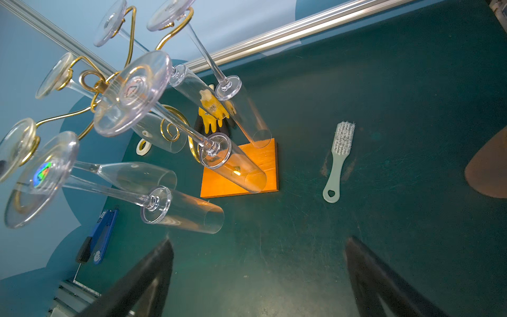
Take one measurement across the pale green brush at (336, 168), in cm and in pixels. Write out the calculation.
True span: about 16.4 cm
Edges: (329, 202), (347, 122)
Span in pixels = sqrt((347 - 329)^2 + (202 - 122)^2) = 82 px
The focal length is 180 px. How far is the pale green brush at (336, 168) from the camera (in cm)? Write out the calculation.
Distance from the camera = focal length * true span / span in pixels = 180 * 16.4 / 82 = 36.0 cm
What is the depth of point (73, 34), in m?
0.64
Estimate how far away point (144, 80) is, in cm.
13.1
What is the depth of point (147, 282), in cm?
7.5
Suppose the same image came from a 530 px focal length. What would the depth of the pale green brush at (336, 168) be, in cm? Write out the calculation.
Distance from the camera = focal length * true span / span in pixels = 530 * 16.4 / 82 = 106.0 cm
